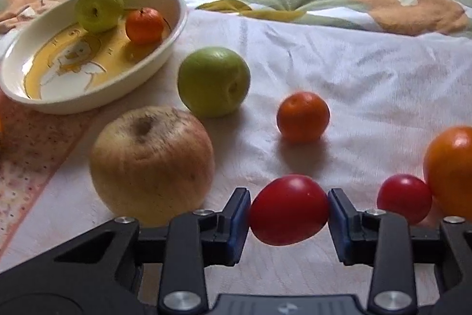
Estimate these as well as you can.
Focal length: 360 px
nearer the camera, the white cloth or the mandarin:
mandarin
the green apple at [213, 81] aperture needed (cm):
5.4
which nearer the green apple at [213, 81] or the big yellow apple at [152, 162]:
big yellow apple
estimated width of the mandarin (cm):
3.6
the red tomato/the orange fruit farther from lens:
orange fruit
